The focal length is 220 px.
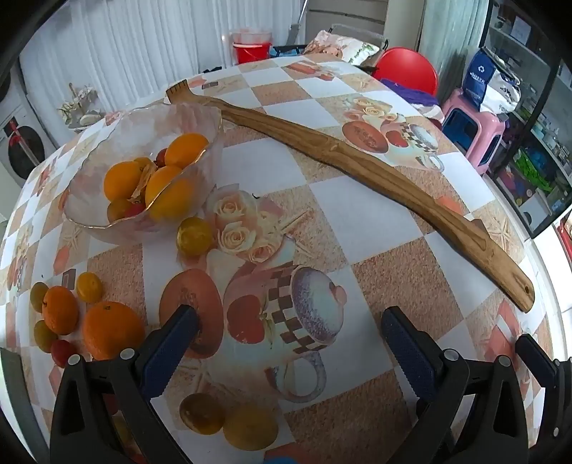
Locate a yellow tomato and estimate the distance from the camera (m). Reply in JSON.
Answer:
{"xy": [194, 236], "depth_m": 0.116}

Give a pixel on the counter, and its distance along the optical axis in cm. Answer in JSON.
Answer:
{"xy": [357, 221], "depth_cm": 13.9}

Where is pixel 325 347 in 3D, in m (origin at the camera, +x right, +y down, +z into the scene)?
(0.019, 0.054, 0.104)

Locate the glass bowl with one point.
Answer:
[143,171]

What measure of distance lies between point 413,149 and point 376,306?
156 mm

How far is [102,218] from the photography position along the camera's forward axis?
0.429 feet

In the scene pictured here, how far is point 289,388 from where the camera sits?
9.4cm

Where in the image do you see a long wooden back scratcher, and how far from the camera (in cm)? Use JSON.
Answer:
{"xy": [357, 162], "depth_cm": 14.9}

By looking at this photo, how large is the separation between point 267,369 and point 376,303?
69 millimetres

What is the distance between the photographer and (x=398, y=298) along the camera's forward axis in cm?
11.5

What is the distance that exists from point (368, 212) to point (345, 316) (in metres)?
0.071

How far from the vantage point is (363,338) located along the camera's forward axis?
0.105 m

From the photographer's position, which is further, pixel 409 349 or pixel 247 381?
pixel 247 381

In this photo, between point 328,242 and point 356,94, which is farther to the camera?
point 356,94

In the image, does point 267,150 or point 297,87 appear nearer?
point 267,150

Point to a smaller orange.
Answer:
(60, 309)

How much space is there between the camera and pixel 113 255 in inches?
5.05

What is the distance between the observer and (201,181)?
0.118 metres

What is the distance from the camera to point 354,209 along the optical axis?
143 mm

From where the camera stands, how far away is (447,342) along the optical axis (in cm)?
10.0

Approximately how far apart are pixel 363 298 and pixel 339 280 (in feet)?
0.058

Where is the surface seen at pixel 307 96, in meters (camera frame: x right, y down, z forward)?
(0.024, -0.176, 0.221)
